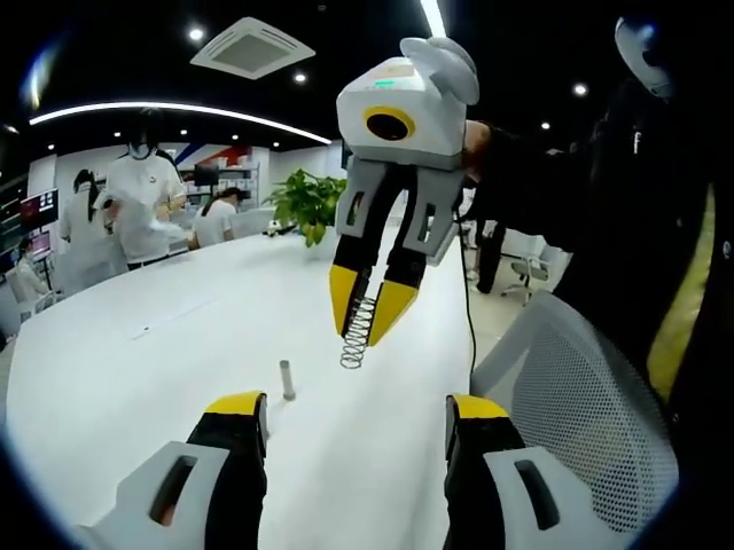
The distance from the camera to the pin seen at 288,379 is 0.262 m.
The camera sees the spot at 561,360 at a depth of 0.185 m.
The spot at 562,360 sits 0.183 m from the camera.
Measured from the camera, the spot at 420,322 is 0.477 m away.
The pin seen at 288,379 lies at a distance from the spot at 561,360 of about 0.311 m.
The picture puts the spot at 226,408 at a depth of 0.077 m.
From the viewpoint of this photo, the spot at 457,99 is 0.100 m away.
